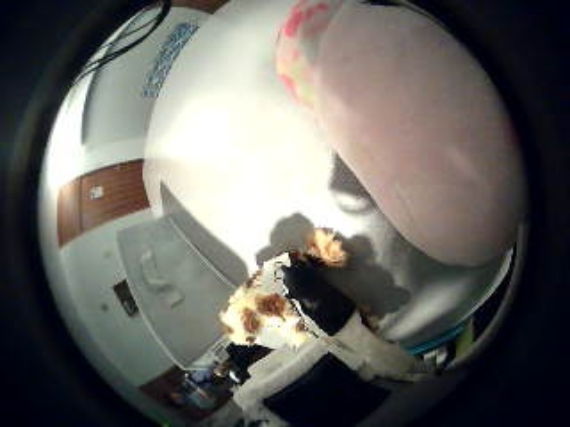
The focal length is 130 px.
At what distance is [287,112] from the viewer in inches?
3.78

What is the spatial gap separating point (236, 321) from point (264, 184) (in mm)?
118

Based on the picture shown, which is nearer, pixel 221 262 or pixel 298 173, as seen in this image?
pixel 298 173

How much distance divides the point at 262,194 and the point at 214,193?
3.20 inches

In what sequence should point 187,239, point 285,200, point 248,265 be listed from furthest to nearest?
point 187,239 > point 248,265 > point 285,200

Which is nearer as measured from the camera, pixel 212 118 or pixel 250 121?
pixel 250 121

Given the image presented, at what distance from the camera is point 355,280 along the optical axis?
108 mm

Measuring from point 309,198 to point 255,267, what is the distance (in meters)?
0.12

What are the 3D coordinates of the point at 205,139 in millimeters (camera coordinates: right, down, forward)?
(-102, -95, 152)

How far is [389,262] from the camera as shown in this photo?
89mm

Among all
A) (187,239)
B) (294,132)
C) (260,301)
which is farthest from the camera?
(187,239)

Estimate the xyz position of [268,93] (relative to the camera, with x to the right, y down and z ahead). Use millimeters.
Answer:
(-13, -107, 97)

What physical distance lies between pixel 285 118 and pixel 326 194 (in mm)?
72

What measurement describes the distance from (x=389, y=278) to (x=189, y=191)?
0.30 metres

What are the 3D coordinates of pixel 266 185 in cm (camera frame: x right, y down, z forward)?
(-1.5, -2.3, 12.6)

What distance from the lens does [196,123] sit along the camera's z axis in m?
0.15

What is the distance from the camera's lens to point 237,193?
147 mm

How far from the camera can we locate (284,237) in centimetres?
13.3

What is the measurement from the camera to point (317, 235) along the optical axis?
108mm

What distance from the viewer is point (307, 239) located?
0.389 ft

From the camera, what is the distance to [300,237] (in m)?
0.12

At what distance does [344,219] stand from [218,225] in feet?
0.55

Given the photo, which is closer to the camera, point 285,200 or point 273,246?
point 285,200
